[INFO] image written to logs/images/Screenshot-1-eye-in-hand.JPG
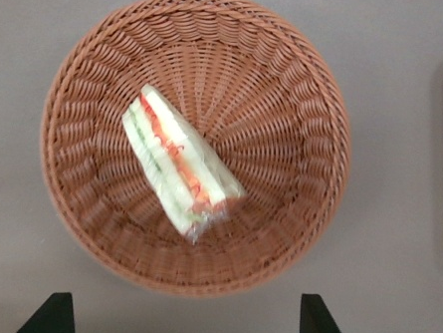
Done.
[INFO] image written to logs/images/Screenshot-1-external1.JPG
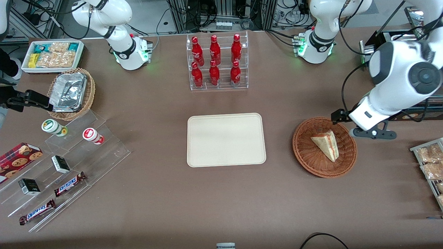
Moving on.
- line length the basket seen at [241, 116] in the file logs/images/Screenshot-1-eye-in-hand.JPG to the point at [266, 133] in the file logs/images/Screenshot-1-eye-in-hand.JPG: 3.2 centimeters
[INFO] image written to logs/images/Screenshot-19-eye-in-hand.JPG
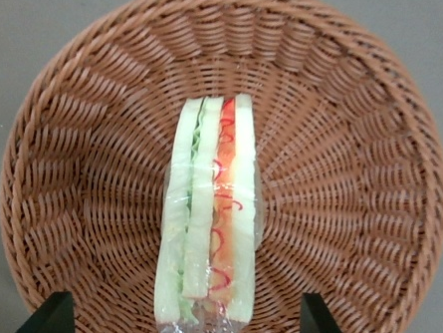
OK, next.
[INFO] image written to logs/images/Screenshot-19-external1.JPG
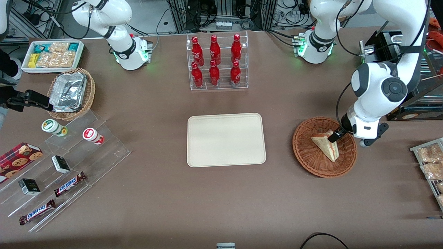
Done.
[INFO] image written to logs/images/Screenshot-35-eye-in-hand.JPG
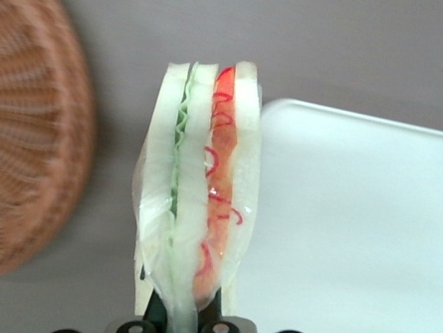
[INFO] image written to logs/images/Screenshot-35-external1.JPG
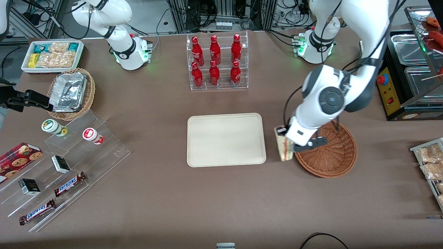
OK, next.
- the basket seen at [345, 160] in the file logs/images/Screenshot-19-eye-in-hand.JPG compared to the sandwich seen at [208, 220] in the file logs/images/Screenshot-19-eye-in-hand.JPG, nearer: the sandwich
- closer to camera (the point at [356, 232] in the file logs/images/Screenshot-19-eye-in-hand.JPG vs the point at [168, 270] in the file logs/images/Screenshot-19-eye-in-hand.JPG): the point at [168, 270] in the file logs/images/Screenshot-19-eye-in-hand.JPG
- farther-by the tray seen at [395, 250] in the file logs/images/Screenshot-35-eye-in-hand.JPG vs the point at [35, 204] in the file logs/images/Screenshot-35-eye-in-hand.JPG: 6.8 centimeters
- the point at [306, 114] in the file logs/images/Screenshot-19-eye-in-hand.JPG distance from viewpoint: 28.5 centimeters
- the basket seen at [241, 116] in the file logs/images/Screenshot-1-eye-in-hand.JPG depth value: 39.5 centimeters
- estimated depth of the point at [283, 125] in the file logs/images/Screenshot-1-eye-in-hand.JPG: 40.2 centimeters
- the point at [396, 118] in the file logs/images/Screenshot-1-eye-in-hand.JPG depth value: 41.4 centimeters
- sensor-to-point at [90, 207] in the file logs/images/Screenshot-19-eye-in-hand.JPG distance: 29.3 centimeters
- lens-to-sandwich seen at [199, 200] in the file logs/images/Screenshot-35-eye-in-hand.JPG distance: 14.1 centimeters
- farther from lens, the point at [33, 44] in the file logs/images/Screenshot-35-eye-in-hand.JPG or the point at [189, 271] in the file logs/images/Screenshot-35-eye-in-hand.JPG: the point at [33, 44] in the file logs/images/Screenshot-35-eye-in-hand.JPG
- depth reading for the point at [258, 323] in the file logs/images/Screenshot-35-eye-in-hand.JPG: 39.3 centimeters
